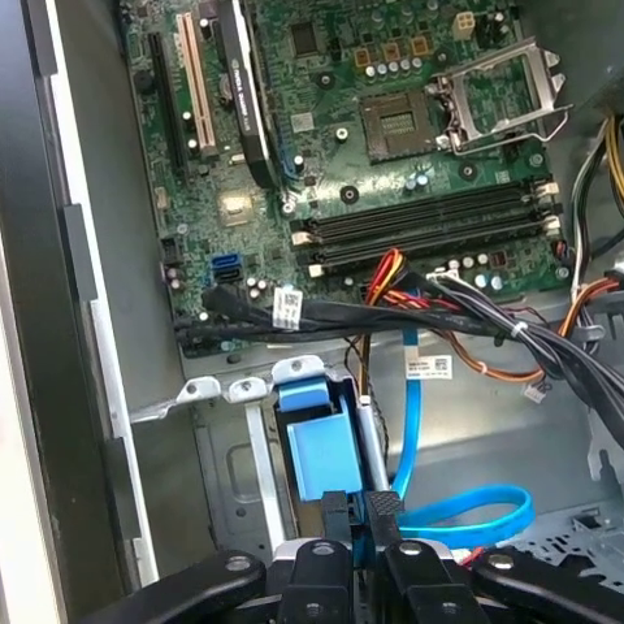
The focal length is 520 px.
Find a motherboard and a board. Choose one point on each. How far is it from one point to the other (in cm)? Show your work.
Motherboard: at (323, 135), depth ≈ 32.1 cm
Board: at (213, 213), depth ≈ 31.8 cm
Difference across the image ≈ 8.3 cm
Depth difference = 32.1 - 31.8 = 0.3 cm
Total distance = √(difference across the image² + depth difference²) = √(8.3² + 0.3²) = 8.3 cm
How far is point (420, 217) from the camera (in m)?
0.31
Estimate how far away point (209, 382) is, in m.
0.17
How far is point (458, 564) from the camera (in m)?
0.11
